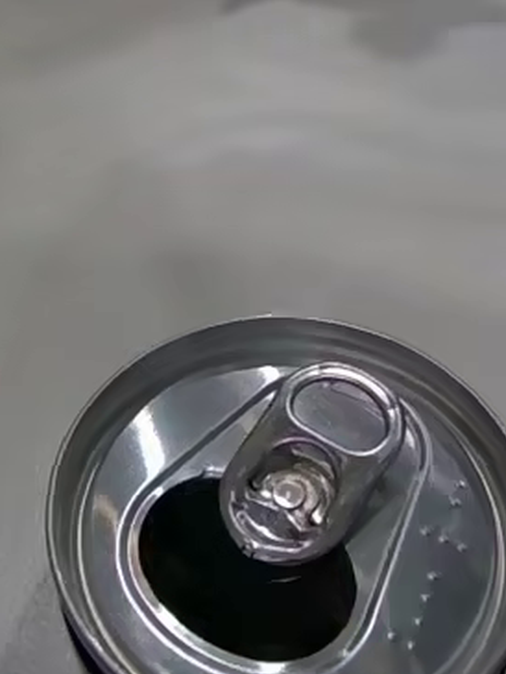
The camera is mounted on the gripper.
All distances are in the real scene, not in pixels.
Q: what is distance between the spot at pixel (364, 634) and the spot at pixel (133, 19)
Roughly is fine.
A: 45 cm
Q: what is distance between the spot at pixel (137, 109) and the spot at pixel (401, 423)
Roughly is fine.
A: 31 cm
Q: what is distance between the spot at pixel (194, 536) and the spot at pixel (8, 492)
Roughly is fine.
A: 14 cm
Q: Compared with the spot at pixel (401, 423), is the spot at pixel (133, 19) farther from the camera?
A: yep
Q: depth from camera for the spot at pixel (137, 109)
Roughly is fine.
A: 36 cm
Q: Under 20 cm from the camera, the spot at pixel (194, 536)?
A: yep
